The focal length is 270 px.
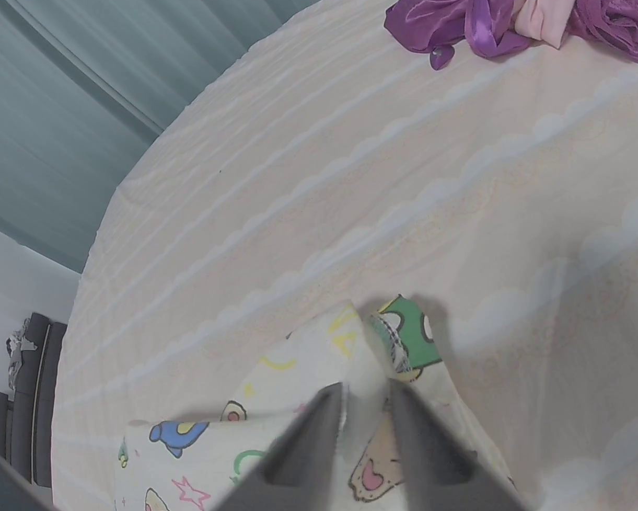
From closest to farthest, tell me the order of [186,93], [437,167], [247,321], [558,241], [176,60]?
[558,241], [437,167], [247,321], [176,60], [186,93]

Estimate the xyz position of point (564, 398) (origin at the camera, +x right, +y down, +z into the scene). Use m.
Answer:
(0.092, 0.057, 0.071)

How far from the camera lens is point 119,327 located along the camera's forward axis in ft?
1.16

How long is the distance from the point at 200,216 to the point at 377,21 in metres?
0.38

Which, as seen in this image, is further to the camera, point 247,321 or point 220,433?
point 247,321

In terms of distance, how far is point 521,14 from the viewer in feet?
0.41

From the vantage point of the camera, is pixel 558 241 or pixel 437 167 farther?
pixel 437 167

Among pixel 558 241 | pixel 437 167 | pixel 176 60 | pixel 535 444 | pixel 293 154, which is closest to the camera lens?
pixel 535 444

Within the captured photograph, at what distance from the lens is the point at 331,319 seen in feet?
0.34

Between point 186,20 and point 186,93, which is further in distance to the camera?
point 186,93

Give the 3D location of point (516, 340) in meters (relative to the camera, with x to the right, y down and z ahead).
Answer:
(0.081, 0.036, 0.092)

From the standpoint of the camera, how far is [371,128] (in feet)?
0.67

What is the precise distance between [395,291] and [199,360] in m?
0.17

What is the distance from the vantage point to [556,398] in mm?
73

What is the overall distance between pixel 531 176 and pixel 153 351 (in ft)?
1.16

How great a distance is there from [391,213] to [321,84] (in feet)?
0.78

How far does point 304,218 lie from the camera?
20.1cm

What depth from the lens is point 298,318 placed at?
0.16m

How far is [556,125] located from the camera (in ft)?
0.37

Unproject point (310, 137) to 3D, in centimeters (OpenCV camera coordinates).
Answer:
(-1.1, -11.5, 25.3)

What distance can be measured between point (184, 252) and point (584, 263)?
1.157 ft

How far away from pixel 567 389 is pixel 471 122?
0.533 feet

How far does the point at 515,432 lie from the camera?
7.8 centimetres
